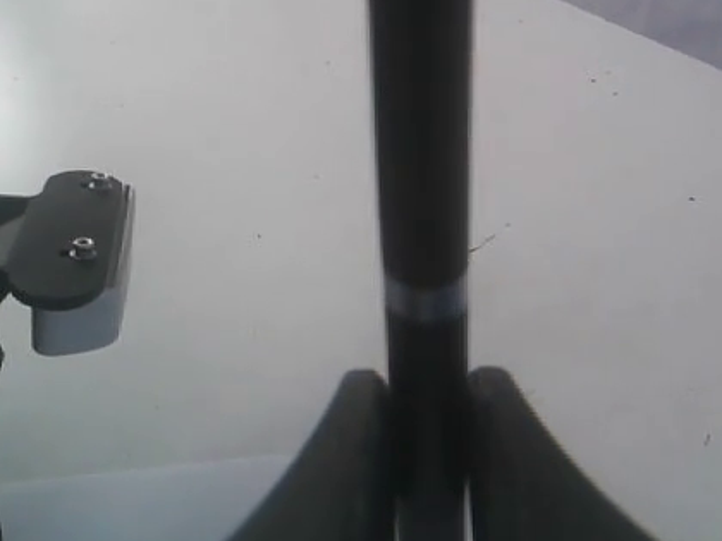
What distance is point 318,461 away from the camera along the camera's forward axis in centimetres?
9.4

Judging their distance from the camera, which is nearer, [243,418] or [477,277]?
[243,418]

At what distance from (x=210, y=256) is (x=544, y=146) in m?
0.225

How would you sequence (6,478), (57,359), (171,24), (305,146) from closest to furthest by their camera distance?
1. (6,478)
2. (57,359)
3. (305,146)
4. (171,24)

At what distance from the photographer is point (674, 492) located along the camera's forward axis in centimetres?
35.5

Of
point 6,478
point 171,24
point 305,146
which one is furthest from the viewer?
point 171,24

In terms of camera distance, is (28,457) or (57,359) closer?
(28,457)

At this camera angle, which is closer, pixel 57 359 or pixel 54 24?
pixel 57 359

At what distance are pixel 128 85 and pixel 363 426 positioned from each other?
0.548m

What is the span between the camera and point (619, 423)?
0.381 meters

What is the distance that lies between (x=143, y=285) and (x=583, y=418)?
9.16 inches

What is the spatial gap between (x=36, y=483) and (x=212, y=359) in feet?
0.295

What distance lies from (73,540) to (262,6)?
47.4 centimetres

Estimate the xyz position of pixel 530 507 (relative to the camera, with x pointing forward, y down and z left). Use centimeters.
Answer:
(8.2, 2.3, -1.6)

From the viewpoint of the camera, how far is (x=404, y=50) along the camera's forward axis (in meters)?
0.080

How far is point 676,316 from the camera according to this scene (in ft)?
1.404

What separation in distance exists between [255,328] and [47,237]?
0.617ft

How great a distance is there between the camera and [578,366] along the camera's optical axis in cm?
40.6

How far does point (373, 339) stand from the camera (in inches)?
16.64

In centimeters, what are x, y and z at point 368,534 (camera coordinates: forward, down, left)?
(9.1, 2.7, -0.1)

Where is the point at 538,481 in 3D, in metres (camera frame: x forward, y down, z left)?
(0.086, 0.021, -0.018)

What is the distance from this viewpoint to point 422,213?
8.9 centimetres

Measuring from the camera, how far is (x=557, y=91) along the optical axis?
0.590m
